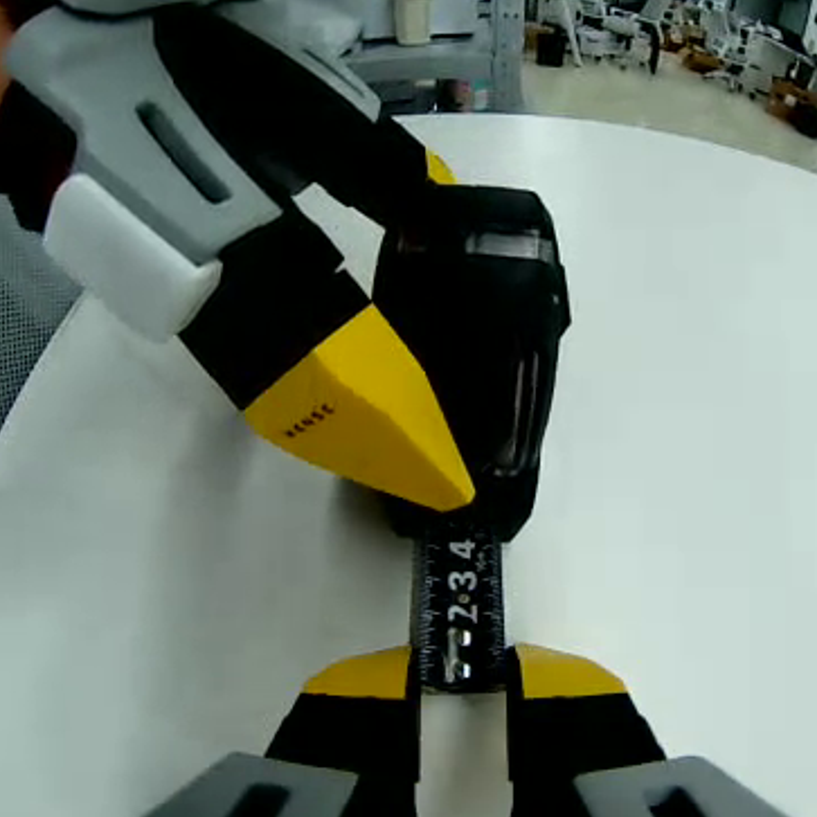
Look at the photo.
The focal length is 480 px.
Input: 4.2cm: is the tape measure near (458, 626) wider than that? Format: JSON
Output: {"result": false}
Input: What depth would a depth sensor at the camera report for the tape measure near (458, 626) in centimeters? Roughly is fine. Format: JSON
Output: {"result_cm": 11}
